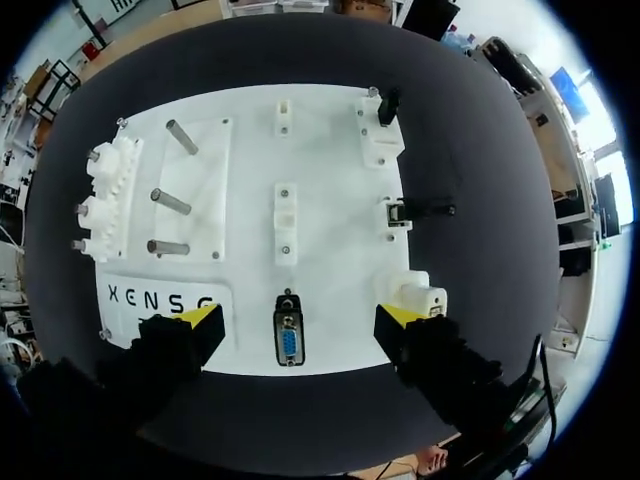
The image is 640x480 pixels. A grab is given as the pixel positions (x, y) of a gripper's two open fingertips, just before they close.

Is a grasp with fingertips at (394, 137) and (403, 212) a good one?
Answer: No

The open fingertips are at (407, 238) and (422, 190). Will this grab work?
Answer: Yes

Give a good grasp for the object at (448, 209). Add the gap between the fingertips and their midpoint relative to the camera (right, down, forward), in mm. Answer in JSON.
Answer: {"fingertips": [[378, 219], [444, 199]], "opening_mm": 51, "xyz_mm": [61, -15, 109]}

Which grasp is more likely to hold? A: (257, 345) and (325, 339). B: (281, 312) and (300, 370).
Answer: A

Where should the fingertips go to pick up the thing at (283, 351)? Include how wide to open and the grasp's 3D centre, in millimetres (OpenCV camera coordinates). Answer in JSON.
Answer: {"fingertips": [[259, 326], [318, 324]], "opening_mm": 38, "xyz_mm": [-12, 59, 127]}

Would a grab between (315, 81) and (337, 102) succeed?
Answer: No

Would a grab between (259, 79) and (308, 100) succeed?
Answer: No

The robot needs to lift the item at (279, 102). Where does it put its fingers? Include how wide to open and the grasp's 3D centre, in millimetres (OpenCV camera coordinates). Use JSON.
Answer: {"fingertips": [[263, 115], [304, 119]], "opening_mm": 35, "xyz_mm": [-20, -97, 156]}

